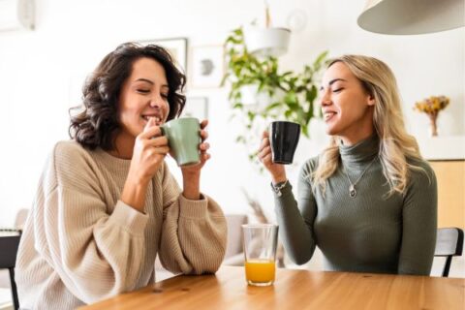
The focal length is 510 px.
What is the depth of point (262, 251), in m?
0.993
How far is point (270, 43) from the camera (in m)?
3.232
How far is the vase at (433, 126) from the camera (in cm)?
300.4
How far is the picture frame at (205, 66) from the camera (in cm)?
365.6
